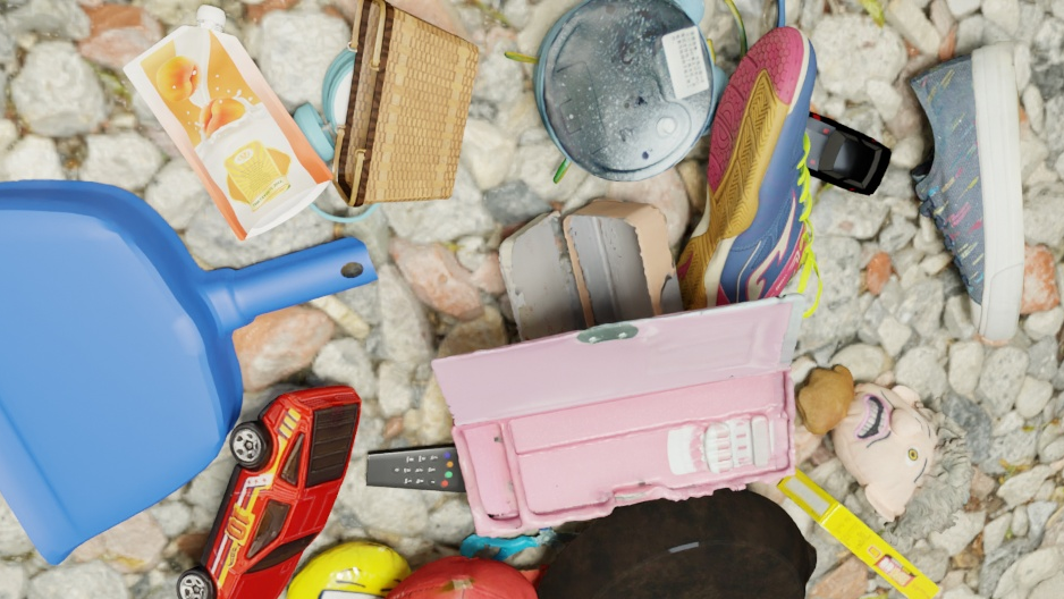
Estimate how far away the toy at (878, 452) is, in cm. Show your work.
Edge pixels: (814, 368), (943, 530)
Actual size across the line of sight ≈ 16.8 cm
Size in pixels = √((943 - 814)² + (530 - 368)²) = 207 px
Focal length ≈ 1040 px
Distance = focal length × actual size / size in pixels = 1040 × 16.8 / 207 = 84.4 cm
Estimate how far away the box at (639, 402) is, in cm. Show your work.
Edge pixels: (456, 451), (793, 383)
Actual size across the line of sight ≈ 22.8 cm
Size in pixels = √((793 - 456)² + (451 - 383)²) = 344 px
Distance = focal length × actual size / size in pixels = 1040 × 22.8 / 344 = 68.9 cm
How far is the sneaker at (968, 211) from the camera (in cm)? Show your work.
Edge pixels: (974, 49), (987, 340)
Actual size across the line of sight ≈ 22.5 cm
Size in pixels = √((987 - 974)² + (340 - 49)²) = 291 px
Distance = focal length × actual size / size in pixels = 1040 × 22.5 / 291 = 80.4 cm
